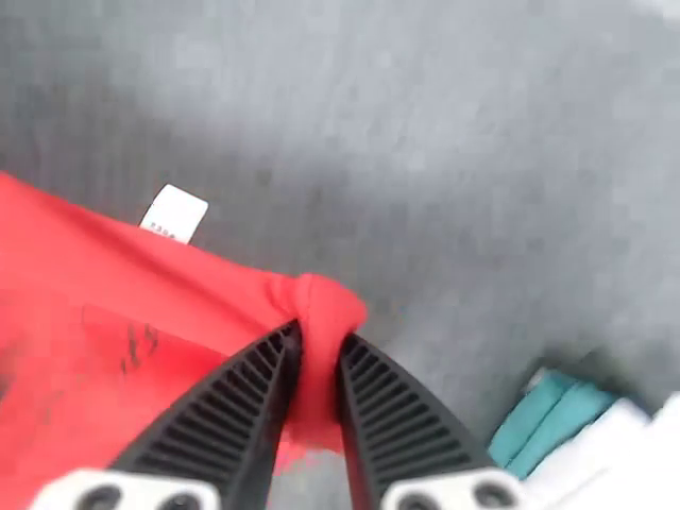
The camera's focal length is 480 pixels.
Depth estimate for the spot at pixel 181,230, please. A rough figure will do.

About 27 centimetres.

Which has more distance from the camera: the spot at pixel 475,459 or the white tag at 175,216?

The white tag at 175,216 sits farther back.

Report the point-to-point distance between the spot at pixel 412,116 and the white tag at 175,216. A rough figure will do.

Somewhere around 15 centimetres.

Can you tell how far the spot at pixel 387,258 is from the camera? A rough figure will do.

Somewhere near 29 centimetres.

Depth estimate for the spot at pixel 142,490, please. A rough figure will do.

It's 7 centimetres away.

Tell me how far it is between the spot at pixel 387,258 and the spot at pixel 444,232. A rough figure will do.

Roughly 4 centimetres in a straight line.

